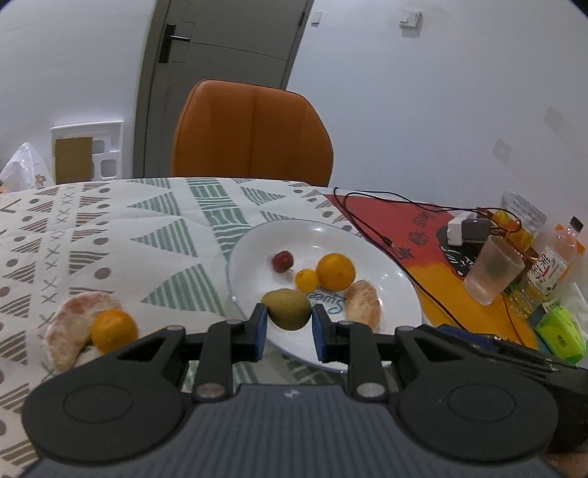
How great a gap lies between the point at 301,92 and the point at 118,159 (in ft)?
3.693

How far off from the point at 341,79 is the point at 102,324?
1.329 metres

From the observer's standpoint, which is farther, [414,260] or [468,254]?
[468,254]

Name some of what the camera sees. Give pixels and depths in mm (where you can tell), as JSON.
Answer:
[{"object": "brown-green kiwi", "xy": [289, 309], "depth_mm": 137}, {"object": "orange chair", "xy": [253, 136], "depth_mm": 710}, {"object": "white plate", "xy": [330, 235], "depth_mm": 344}, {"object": "small red fruit", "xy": [281, 261], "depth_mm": 292}, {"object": "drink bottle", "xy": [550, 265]}, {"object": "frosted cup", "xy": [492, 272], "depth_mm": 354}]

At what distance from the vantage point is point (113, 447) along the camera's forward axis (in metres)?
0.034

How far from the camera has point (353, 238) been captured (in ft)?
1.131

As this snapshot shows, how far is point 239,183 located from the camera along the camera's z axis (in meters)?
0.460

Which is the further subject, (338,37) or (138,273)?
(338,37)

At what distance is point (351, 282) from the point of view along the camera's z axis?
28.9 centimetres

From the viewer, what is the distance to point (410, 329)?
9.5 cm

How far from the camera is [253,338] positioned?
0.321 feet

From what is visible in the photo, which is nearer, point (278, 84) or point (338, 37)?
point (338, 37)

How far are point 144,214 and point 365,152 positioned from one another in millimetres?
960

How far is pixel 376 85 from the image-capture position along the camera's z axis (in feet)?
3.092

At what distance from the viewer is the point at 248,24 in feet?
3.811

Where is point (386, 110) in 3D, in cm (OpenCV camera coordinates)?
(37.1, -52.6, 93.1)

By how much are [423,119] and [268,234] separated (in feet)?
2.639

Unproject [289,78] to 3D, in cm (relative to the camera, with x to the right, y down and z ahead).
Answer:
(-1.1, -104.1, 148.3)
